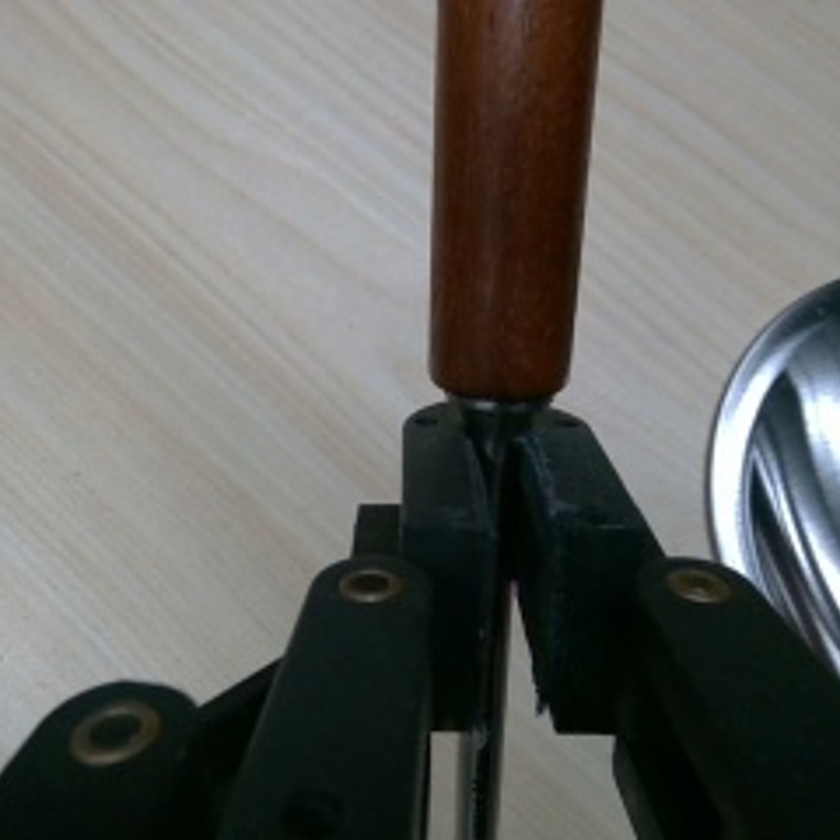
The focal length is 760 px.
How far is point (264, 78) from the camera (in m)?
0.233
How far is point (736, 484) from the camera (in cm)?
20.4
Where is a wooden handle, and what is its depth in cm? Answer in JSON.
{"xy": [519, 43], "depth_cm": 8.0}
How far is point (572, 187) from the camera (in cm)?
8.6
